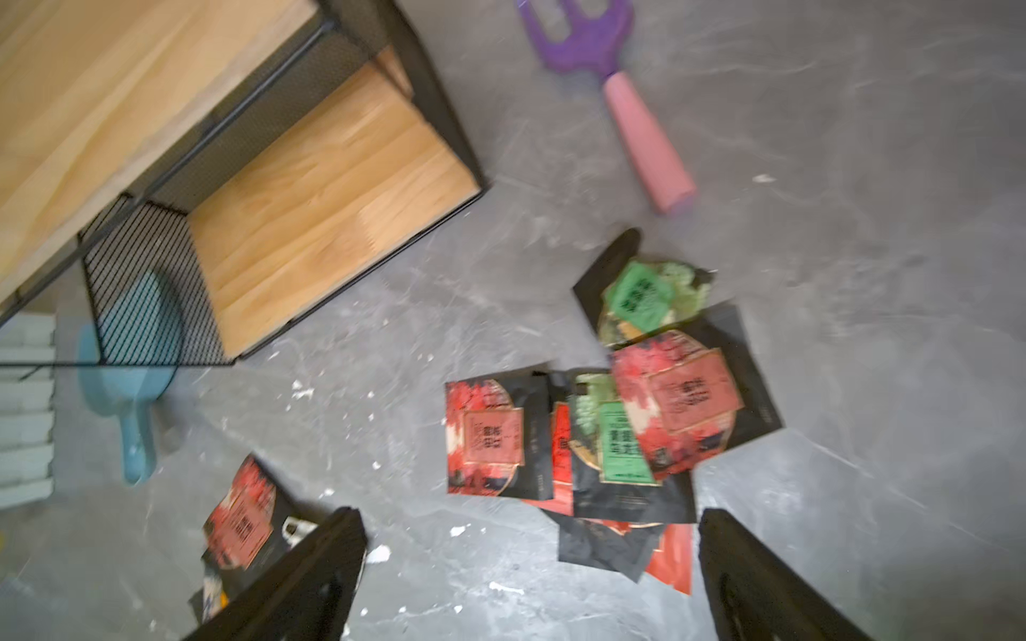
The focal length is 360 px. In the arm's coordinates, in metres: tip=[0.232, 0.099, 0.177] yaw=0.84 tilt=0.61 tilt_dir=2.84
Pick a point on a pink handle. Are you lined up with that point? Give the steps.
Pink handle: pixel (612, 84)
Spot straight below the gripper: (592, 419)
Gap right in the picture ≈ 0.018 m
Gap up in the picture ≈ 0.223 m
Picture right, in the arm's axes = (cos(yaw), sin(yaw)) = (cos(0.84), sin(0.84)) = (0.667, 0.745)
Picture up, in the arm's axes = (-sin(yaw), cos(yaw)) = (-0.745, 0.667)
Move = gap right × picture right + gap up × picture up = 0.018 × (0.667, 0.745) + 0.223 × (-0.745, 0.667) = (-0.154, 0.162) m
New position = tip + move = (0.232, 0.099) + (-0.154, 0.162) = (0.078, 0.261) m
Distance to move = √((-0.154)² + 0.162²) = 0.224 m
Lined up (within 0.02 m)? 0.224 ≥ 0.02, so no
